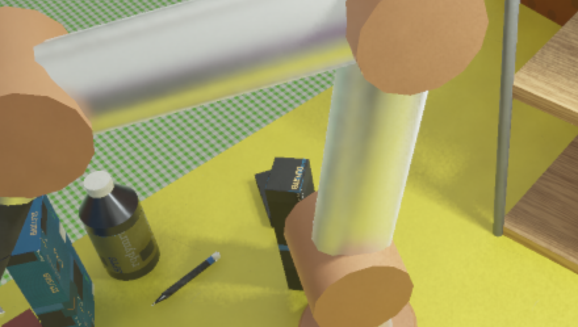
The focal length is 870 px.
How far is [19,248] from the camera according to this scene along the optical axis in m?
0.90

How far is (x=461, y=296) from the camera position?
992 millimetres

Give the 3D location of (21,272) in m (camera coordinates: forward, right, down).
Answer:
(0.917, -0.273, 0.113)

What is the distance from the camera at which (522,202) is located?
1054 millimetres

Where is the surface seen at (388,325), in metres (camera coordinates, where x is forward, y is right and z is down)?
(0.915, 0.105, 0.172)

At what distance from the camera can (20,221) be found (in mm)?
726

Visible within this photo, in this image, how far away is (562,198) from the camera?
1.05 m

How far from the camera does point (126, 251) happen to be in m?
1.04

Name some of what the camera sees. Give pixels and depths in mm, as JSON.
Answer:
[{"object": "box", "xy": [54, 277], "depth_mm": 930}]

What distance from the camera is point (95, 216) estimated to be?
1.01m

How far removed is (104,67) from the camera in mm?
650
